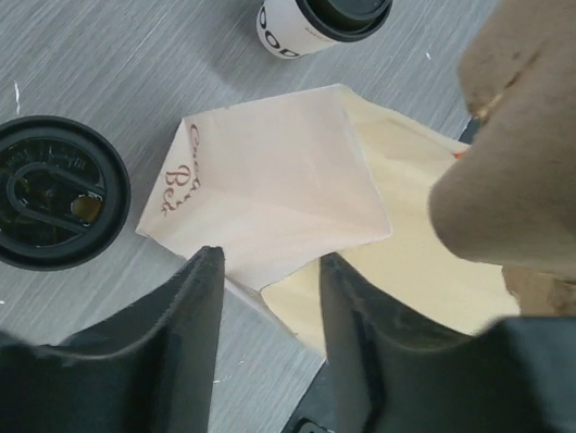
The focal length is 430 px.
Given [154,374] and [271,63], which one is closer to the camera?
[154,374]

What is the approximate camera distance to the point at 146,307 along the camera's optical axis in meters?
0.092

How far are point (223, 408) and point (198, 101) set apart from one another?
0.950 feet

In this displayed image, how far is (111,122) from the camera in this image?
0.353 m

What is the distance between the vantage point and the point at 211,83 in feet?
1.269

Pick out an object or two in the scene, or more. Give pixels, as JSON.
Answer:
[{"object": "pulp cup carrier", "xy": [540, 126]}, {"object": "flat brown paper bag", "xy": [274, 175]}]

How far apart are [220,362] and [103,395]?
14.84 inches

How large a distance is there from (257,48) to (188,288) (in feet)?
1.145

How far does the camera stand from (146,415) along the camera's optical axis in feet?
0.202

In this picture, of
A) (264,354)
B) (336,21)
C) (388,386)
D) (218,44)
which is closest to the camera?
(388,386)

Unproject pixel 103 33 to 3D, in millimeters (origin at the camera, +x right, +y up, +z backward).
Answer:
(-153, 152, -345)

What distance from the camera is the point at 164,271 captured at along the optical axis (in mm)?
380

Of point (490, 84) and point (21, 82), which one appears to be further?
point (21, 82)

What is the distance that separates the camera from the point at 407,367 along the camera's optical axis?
0.054 m

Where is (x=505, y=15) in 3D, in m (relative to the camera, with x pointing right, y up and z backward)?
(0.043, 0.040, -0.083)

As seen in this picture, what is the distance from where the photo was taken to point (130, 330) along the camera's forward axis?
0.256ft

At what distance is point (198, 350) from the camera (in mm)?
97

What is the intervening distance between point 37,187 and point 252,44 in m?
0.250
